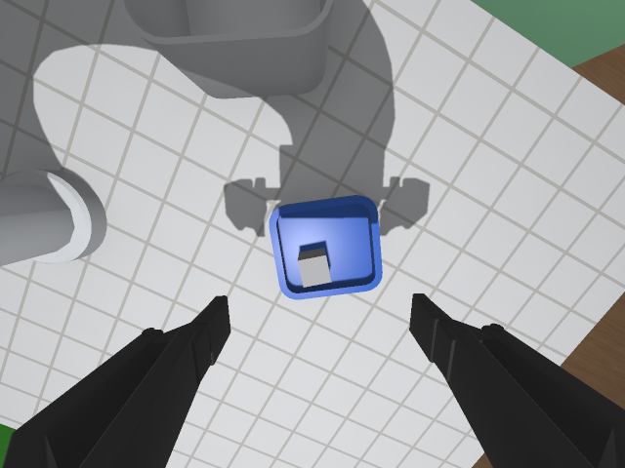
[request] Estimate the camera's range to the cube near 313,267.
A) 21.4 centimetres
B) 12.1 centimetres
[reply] A)
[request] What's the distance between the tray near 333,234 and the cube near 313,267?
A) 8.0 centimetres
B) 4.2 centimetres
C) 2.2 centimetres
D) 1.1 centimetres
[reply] B)
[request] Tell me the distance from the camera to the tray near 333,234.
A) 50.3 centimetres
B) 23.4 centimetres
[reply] B)
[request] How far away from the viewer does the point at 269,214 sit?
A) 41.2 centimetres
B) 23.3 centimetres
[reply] B)
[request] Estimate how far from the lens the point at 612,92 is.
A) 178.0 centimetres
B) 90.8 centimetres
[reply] B)
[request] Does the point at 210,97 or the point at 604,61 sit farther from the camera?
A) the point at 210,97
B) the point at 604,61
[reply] B)
